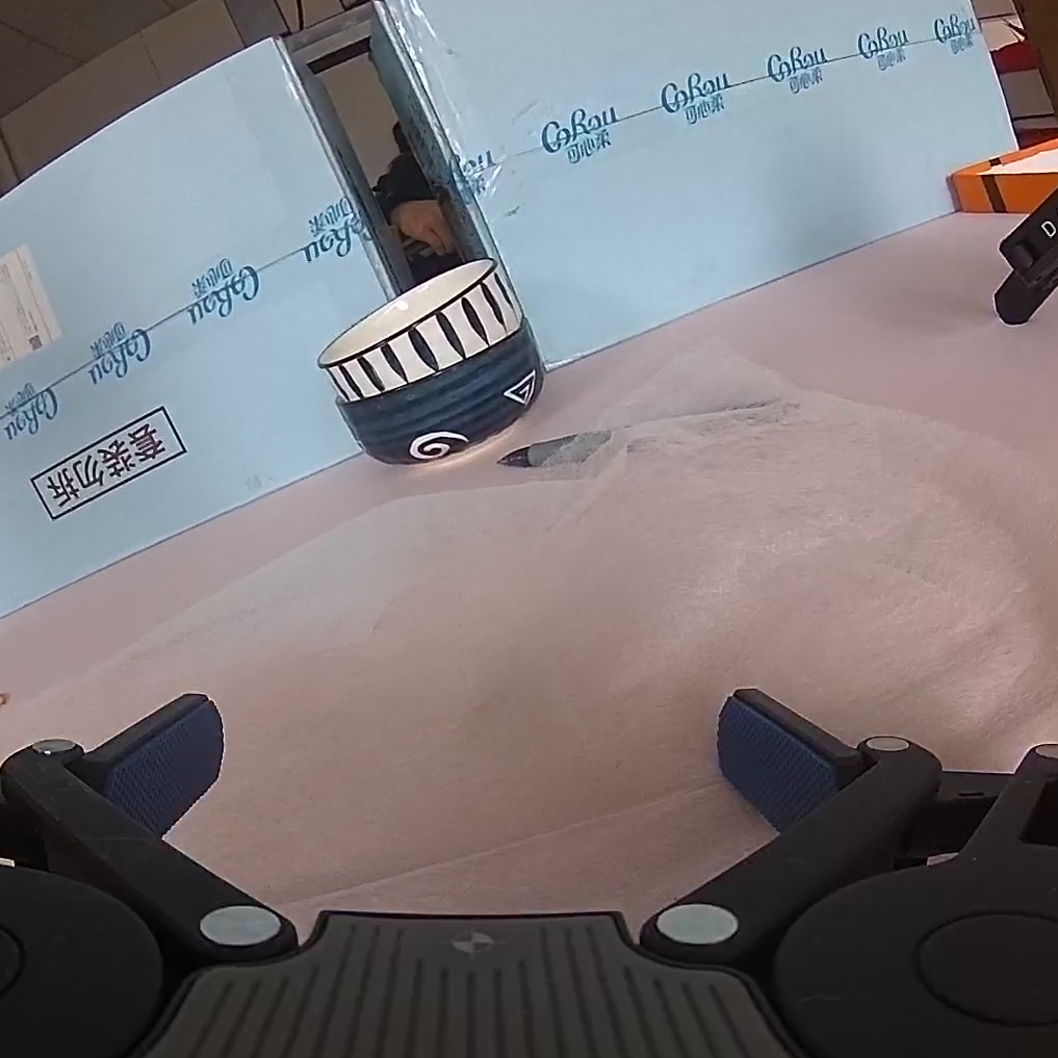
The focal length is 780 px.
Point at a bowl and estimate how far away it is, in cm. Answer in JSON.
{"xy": [440, 365], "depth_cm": 37.8}
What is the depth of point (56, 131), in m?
3.638
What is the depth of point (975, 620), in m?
0.149
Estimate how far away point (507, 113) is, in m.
0.451
